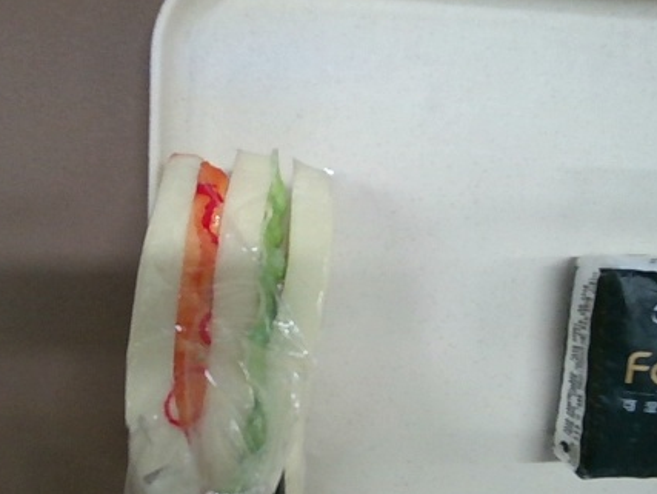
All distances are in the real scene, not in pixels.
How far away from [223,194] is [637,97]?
0.15 metres

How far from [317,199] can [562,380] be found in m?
0.12

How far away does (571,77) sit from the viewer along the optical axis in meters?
0.21

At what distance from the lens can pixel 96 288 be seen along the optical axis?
20.5 cm

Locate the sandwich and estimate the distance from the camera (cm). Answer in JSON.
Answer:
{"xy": [228, 383], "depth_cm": 12.4}

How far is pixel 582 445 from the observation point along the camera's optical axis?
19.9cm

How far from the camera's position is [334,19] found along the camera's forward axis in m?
0.20

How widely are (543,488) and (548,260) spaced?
8.7 cm

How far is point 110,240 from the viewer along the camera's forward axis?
20.5cm

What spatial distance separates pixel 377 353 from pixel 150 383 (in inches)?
4.19

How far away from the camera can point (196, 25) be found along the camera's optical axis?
0.20 meters

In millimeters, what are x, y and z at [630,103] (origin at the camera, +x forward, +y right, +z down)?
(214, 103, -49)

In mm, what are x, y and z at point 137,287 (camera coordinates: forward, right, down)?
(133, -43, 9)

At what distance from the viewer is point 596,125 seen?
21.4 cm

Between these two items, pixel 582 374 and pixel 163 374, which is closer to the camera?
pixel 163 374

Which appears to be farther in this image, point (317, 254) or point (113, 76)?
point (113, 76)

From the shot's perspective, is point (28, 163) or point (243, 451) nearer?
point (243, 451)

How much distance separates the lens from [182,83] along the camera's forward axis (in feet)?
0.66
